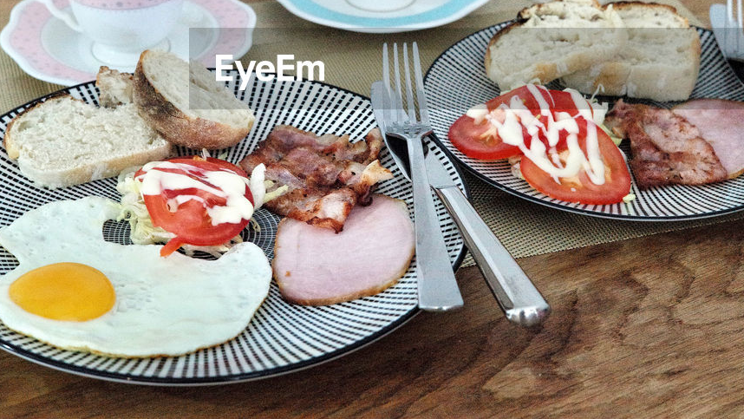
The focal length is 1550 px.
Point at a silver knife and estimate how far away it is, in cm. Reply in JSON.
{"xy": [478, 239], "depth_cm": 70.9}
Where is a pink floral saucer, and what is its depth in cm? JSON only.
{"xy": [74, 49], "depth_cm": 93.7}
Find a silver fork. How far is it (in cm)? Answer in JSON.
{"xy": [425, 212], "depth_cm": 72.8}
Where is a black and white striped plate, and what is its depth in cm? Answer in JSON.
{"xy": [245, 356], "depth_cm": 66.9}
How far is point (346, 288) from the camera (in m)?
0.710
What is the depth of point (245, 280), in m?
0.708
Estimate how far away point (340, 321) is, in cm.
69.0
